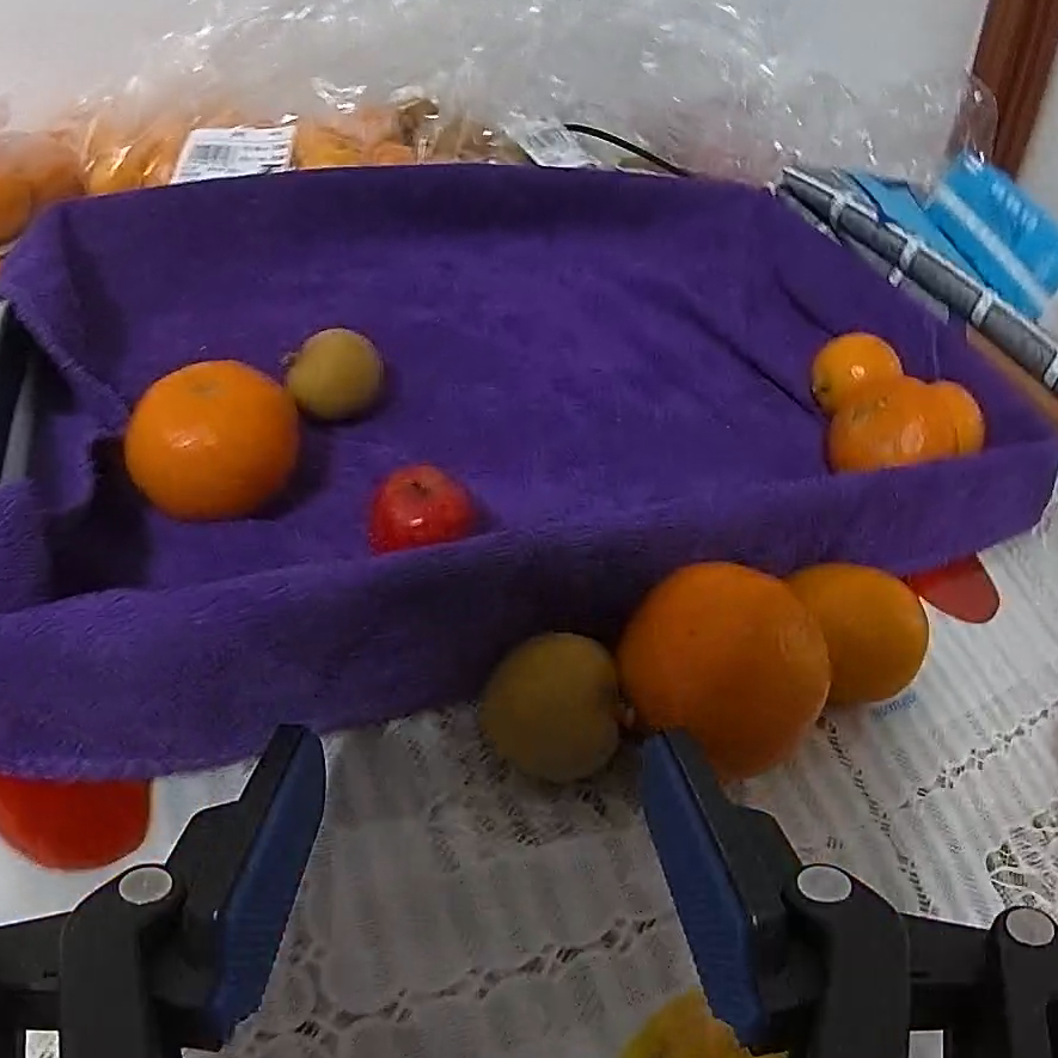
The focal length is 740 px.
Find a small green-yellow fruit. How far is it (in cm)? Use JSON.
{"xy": [336, 371], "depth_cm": 18.7}
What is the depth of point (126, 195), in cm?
22.9
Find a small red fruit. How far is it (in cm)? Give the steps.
Pixel: (420, 507)
Edge pixels: (369, 514), (472, 497)
Size in the image = √((472 - 369)² + (514 - 497)²) = 104 px
Actual size ≈ 2.2 cm
Depth = focal length × actual size / size in the image = 740 × 2.2 / 104 = 15.7 cm
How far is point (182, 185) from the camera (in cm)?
23.6
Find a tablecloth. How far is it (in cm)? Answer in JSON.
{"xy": [435, 1041], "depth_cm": 10.3}
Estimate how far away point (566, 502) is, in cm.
18.8
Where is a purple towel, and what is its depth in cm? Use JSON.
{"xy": [592, 287], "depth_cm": 27.8}
